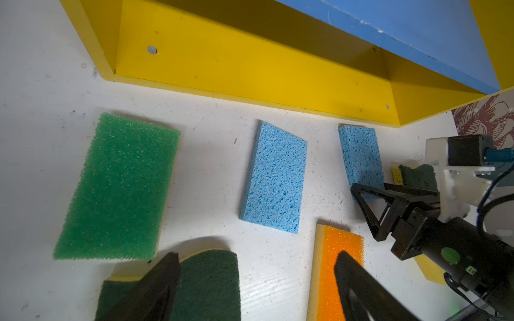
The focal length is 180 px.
If a robot told to pick up whichever of the wavy dark-green-on-yellow sponge at (x=208, y=280) or the green-topped rectangular sponge at (x=119, y=188) is on the left grabbed the wrong one, which did it grab?
Answer: the wavy dark-green-on-yellow sponge
Listing the green-topped rectangular sponge at (x=119, y=188) and the wavy dark-green-on-yellow sponge at (x=208, y=280) by position from left to right, someone accidentally reversed the order. Which ended up first, the green-topped rectangular sponge at (x=119, y=188) or the wavy dark-green-on-yellow sponge at (x=208, y=280)?
Answer: the wavy dark-green-on-yellow sponge
